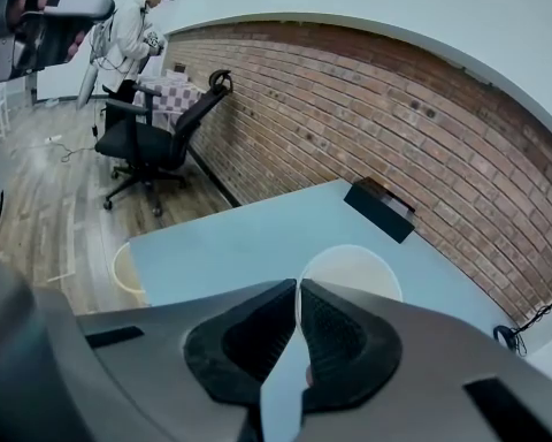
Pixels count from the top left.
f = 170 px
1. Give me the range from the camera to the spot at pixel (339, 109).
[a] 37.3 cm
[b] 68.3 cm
b
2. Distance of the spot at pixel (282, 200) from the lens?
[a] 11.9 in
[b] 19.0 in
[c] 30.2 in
b
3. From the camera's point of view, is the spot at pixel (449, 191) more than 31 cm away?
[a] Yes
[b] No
a
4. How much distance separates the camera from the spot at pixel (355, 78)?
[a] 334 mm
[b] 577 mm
b
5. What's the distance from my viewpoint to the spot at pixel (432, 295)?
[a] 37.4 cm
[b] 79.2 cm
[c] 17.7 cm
a
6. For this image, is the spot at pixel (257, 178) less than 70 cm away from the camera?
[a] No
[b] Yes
a
